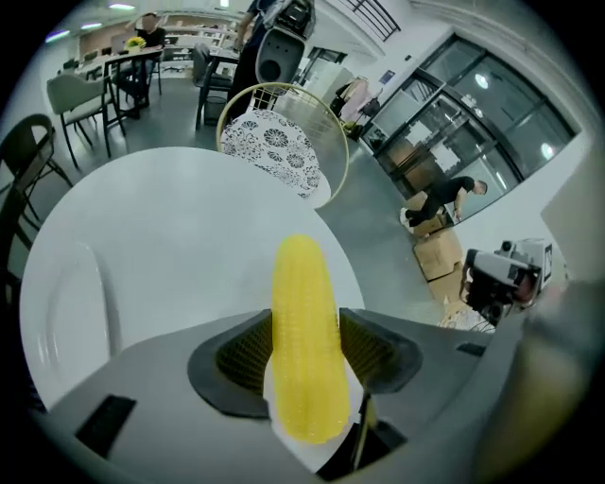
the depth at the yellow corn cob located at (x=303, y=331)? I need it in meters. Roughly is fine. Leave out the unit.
0.1
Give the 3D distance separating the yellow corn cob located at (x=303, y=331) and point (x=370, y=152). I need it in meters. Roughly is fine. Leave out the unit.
4.4
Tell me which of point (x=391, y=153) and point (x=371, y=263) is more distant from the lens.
point (x=391, y=153)
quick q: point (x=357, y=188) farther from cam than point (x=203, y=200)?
Yes.
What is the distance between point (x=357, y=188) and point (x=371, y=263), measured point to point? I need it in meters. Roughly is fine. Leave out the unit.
1.2
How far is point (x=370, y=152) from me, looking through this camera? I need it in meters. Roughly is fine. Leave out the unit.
3.3
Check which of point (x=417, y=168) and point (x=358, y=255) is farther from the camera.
point (x=417, y=168)
